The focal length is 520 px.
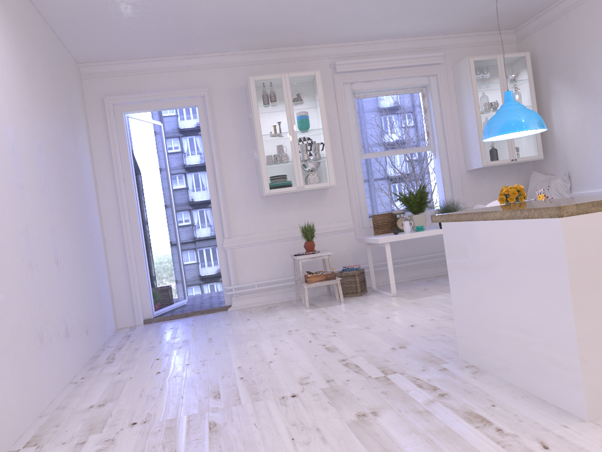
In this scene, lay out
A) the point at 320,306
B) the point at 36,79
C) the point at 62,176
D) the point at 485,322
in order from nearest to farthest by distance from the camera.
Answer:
1. the point at 485,322
2. the point at 36,79
3. the point at 62,176
4. the point at 320,306

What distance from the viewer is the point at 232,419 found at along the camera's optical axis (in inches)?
101

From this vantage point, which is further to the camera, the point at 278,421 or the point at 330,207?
the point at 330,207

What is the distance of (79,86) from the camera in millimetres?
5550

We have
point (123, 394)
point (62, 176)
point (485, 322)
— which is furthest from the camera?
point (62, 176)

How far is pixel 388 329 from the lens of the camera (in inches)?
156

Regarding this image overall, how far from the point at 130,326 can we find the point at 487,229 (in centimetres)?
442

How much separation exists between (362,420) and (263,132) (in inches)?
154

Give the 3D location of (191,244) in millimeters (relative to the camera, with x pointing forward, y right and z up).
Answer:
(9209, -1926, -327)

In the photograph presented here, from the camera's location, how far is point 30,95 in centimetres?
377

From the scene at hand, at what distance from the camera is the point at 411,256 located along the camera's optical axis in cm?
641

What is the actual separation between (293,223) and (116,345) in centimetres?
236

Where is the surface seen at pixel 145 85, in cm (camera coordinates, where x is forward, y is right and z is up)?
(586, -175, 158)

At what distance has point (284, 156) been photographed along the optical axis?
5740 mm

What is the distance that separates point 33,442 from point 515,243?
8.34 feet

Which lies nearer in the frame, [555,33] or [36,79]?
[36,79]

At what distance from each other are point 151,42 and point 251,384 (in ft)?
12.6

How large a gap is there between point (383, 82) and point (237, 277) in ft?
9.69

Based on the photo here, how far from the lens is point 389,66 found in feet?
20.6

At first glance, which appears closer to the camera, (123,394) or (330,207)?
(123,394)

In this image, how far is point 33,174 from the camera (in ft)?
11.8

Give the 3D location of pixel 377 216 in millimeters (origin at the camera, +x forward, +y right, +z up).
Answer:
(6009, 878, 105)

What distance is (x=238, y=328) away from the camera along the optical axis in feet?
15.8
